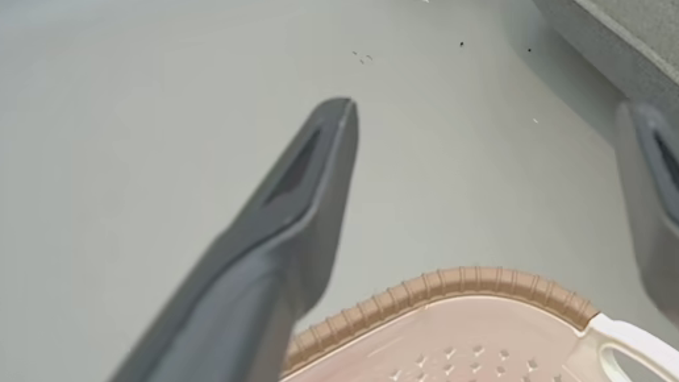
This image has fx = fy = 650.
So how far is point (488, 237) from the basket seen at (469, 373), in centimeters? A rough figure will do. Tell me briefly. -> The straight-line distance between point (488, 237) and the basket seen at (469, 373) is 16 cm.
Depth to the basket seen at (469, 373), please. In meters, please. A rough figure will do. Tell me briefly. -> The distance between the lens and the basket seen at (469, 373) is 0.31 m.
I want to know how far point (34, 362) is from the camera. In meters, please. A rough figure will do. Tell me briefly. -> Looking through the camera, point (34, 362) is about 0.43 m away.
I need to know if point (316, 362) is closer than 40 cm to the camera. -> Yes
